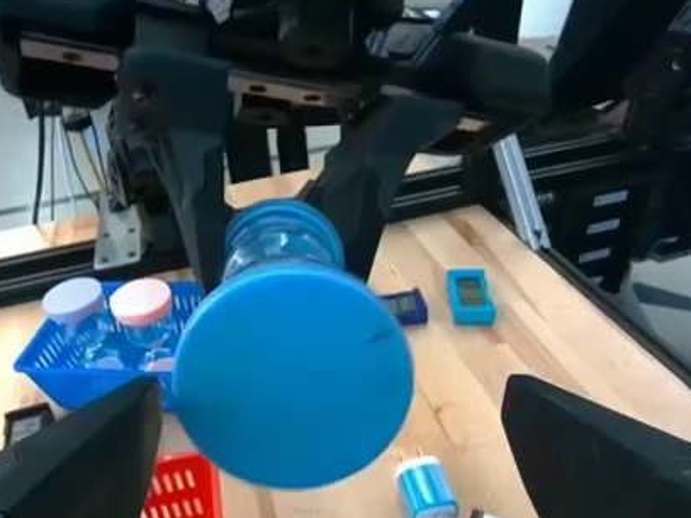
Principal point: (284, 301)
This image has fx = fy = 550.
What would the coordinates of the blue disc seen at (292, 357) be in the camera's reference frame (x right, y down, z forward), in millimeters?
(1, 10, 98)
